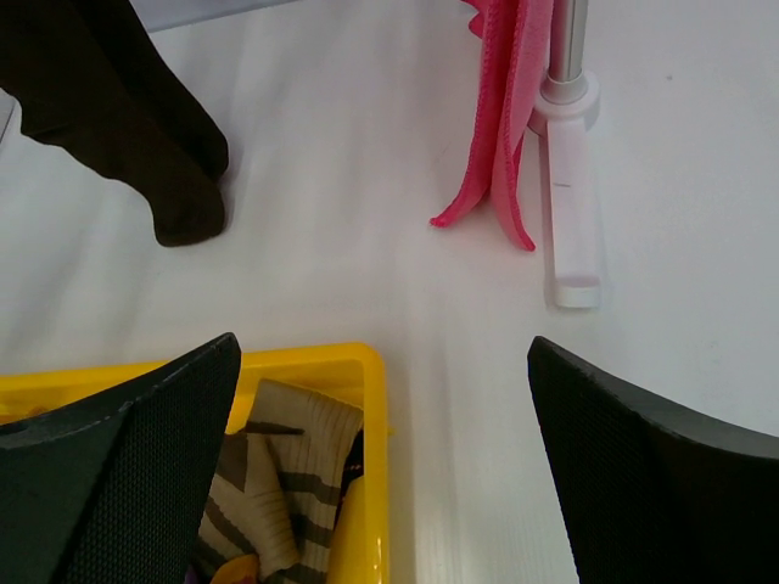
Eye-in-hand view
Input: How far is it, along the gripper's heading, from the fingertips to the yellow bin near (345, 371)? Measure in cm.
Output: About 7.6 cm, forward only.
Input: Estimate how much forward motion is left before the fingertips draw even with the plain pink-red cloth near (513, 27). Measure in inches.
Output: Approx. 5.6 in.
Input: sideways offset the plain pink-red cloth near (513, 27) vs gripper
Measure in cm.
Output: Close to 5.6 cm right.
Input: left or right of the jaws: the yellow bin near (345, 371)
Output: From what I can see, left.
